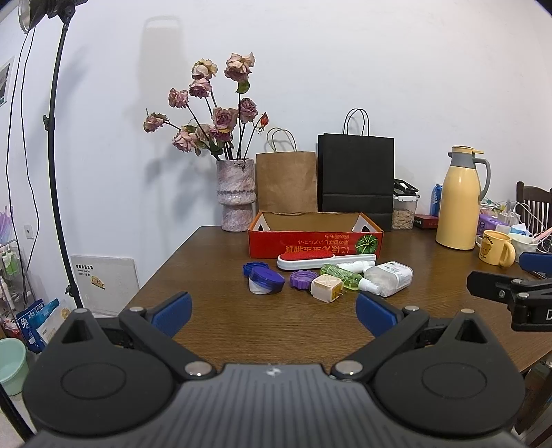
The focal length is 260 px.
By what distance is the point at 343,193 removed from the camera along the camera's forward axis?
2.708ft

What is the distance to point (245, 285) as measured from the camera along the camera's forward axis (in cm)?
50.1

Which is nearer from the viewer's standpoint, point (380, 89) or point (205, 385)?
point (205, 385)

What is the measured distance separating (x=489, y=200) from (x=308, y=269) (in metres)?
0.975

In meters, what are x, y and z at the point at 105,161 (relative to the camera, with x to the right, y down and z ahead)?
(-0.724, -0.293, 0.902)

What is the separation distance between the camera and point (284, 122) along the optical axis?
34.37 inches

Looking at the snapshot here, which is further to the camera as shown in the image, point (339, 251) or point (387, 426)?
point (339, 251)

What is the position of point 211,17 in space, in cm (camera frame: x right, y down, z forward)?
(-25.1, -84.8, 74.5)

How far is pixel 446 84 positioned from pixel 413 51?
0.669 feet

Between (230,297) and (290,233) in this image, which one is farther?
(290,233)

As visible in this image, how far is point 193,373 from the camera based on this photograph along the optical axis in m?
0.057

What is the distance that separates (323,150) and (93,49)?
3.821ft

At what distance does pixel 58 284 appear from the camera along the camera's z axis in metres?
1.065

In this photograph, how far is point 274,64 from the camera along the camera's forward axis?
0.811m

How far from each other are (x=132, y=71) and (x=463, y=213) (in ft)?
4.314

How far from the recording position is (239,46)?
2.583 ft

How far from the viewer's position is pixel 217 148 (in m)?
0.784
